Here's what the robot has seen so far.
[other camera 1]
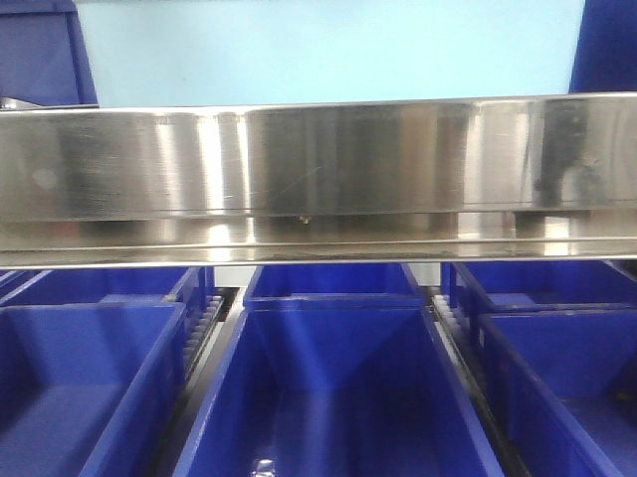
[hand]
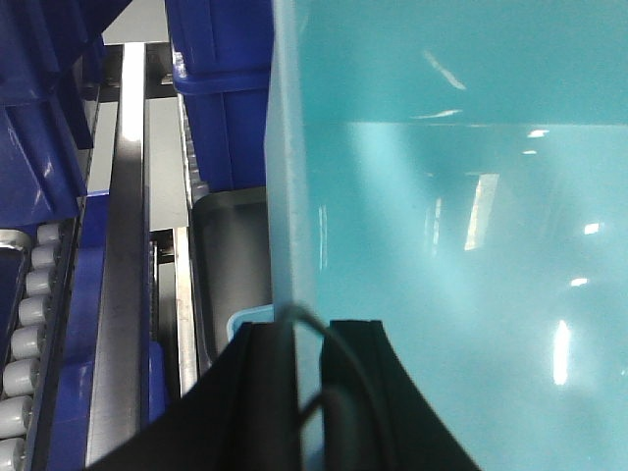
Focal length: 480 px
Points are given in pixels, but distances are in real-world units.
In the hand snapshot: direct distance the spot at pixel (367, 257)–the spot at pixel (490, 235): 0.058 m
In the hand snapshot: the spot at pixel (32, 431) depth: 0.386 m
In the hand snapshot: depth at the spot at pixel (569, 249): 0.236 m
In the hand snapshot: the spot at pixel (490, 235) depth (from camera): 0.224 m
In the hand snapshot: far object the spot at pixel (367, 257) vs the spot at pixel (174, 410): The spot at pixel (367, 257)
